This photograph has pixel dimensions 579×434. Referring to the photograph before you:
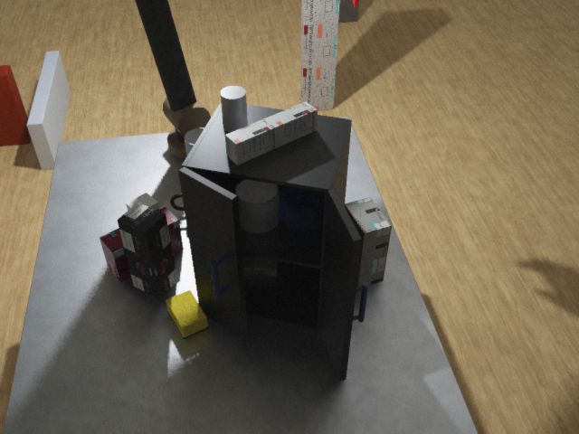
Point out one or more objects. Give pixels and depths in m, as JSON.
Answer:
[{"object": "box", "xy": [148, 249], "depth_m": 1.248}]

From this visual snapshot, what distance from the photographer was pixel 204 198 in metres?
1.064

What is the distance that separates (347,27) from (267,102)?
93.0 cm

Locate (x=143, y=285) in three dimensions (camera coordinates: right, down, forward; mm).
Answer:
(-319, 149, 1355)

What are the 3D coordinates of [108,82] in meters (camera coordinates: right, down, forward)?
(-0.930, -0.689, 3.178)

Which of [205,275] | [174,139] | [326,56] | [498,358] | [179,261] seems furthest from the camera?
[326,56]

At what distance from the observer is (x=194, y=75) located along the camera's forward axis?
3233 millimetres

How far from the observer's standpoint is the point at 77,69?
327.8cm

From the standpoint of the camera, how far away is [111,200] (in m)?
1.595

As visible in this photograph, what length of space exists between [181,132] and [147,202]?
242 mm

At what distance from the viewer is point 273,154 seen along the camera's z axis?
3.614 feet

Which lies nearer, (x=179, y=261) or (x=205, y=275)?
(x=205, y=275)

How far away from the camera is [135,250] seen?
1282 millimetres

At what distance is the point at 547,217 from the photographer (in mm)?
2438

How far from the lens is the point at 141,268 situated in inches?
51.75

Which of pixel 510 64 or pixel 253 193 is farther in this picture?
pixel 510 64

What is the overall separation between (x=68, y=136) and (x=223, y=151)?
1.953 m

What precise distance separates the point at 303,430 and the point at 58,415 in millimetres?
455
